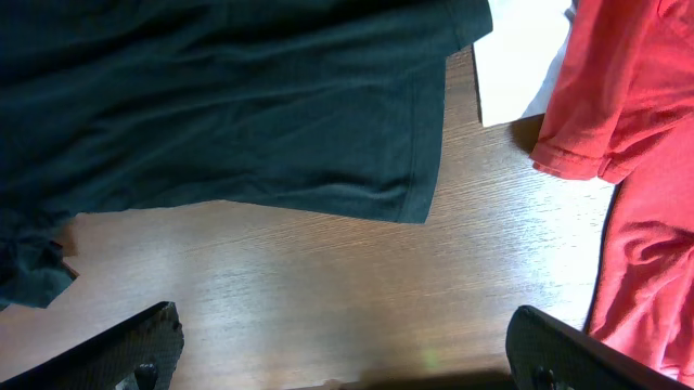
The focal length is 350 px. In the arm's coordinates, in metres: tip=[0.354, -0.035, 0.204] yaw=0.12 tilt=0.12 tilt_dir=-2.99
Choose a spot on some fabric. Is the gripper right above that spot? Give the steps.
Fabric: at (615, 103)
Where the gripper would land: (377, 128)
Gap right in the picture ≈ 0.151 m
Gap up in the picture ≈ 0.031 m
Picture right, in the arm's axes = (cos(yaw), sin(yaw)) = (cos(0.12), sin(0.12)) = (0.993, 0.120)
Picture up, in the arm's axes = (-sin(yaw), cos(yaw)) = (-0.120, 0.993)
Move = gap right · picture right + gap up · picture up = 0.151 · (0.993, 0.120) + 0.031 · (-0.120, 0.993) = (0.146, 0.049) m
Target = tip + move = (0.354, -0.035) + (0.146, 0.049) = (0.500, 0.014) m
Distance to move = √(0.146² + 0.049²) = 0.154 m
Lined up (within 0.02 m)? 0.154 ≥ 0.02, so no
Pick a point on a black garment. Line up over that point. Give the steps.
Black garment: at (181, 102)
Where the gripper would land: (377, 128)
Gap right in the picture ≈ -0.166 m
Gap up in the picture ≈ 0.018 m
Picture right, in the arm's axes = (cos(yaw), sin(yaw)) = (cos(0.12), sin(0.12)) = (0.993, 0.120)
Picture up, in the arm's axes = (-sin(yaw), cos(yaw)) = (-0.120, 0.993)
Move = gap right · picture right + gap up · picture up = -0.166 · (0.993, 0.120) + 0.018 · (-0.120, 0.993) = (-0.167, -0.002) m
Target = tip + move = (0.354, -0.035) + (-0.167, -0.002) = (0.187, -0.037) m
Distance to move = √((-0.167)² + (-0.002)²) = 0.167 m
Already lined up (within 0.02 m)? 0.167 ≥ 0.02, so no
